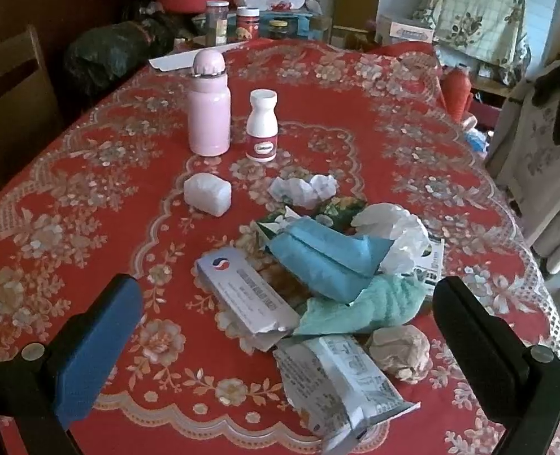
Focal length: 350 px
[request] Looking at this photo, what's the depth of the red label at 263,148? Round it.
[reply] about 52cm
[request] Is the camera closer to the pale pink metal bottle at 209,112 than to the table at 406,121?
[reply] yes
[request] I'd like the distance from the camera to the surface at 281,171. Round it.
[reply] about 53cm
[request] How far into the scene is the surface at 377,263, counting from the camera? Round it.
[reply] about 30cm
